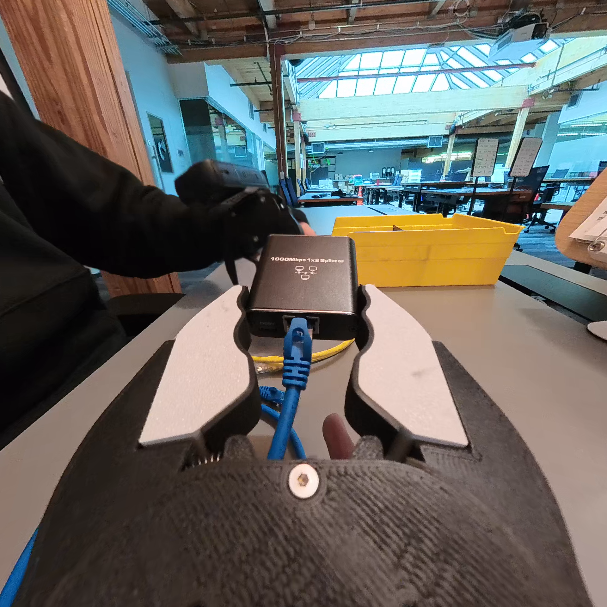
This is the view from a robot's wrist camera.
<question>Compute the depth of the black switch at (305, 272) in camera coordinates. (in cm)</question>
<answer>12.7 centimeters</answer>
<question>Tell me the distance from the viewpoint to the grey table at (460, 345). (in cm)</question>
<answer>29.5 centimeters</answer>
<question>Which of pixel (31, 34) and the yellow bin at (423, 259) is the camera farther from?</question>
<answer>pixel (31, 34)</answer>
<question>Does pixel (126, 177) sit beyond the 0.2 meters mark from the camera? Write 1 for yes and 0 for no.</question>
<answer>1</answer>
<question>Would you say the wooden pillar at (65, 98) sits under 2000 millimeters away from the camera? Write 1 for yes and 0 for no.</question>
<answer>1</answer>
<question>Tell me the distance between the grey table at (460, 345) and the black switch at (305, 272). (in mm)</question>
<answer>255 millimeters</answer>
